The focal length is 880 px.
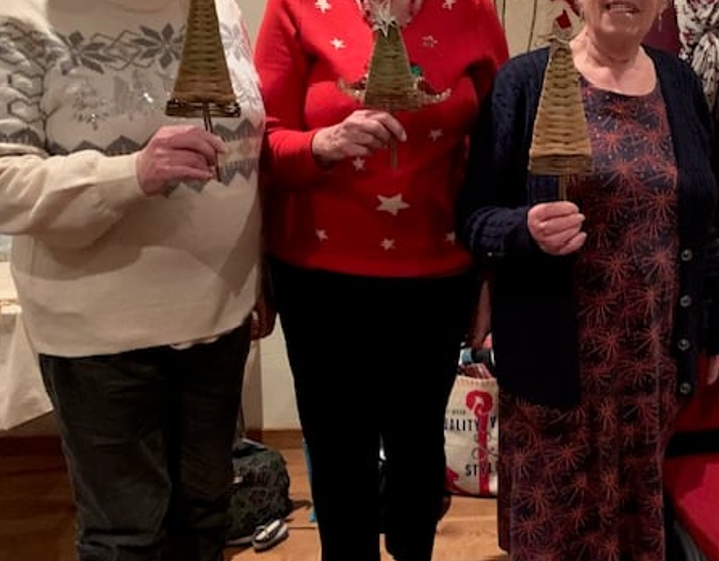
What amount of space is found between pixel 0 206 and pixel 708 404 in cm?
130

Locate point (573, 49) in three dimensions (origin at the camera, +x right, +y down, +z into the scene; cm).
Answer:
(36, -39, 146)

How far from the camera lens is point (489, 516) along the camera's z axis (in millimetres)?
2376

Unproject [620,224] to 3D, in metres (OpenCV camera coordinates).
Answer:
(0.42, -0.09, 1.39)

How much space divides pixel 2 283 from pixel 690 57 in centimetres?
165

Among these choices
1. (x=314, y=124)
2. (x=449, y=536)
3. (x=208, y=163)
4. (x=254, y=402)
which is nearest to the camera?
(x=208, y=163)

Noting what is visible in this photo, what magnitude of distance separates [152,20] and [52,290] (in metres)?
0.44

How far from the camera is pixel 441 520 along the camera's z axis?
2375 millimetres

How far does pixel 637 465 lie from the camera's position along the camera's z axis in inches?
60.2

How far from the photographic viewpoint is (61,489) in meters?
2.68

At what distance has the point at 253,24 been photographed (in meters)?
2.43

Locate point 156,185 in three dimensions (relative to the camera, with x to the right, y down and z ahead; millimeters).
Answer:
(-281, -133, 1246)

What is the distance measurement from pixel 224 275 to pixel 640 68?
773 millimetres

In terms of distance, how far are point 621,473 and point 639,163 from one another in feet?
1.82

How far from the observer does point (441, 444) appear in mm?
1753

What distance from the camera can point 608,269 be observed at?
55.4 inches

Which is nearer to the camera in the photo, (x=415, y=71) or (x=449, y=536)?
(x=415, y=71)

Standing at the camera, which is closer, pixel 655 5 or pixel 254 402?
pixel 655 5

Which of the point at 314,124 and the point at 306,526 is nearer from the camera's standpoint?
the point at 314,124

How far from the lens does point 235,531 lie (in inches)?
91.2

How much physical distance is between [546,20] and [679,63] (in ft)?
2.77

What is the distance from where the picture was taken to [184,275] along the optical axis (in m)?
1.42

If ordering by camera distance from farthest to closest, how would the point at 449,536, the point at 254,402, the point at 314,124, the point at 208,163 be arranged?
the point at 254,402 → the point at 449,536 → the point at 314,124 → the point at 208,163
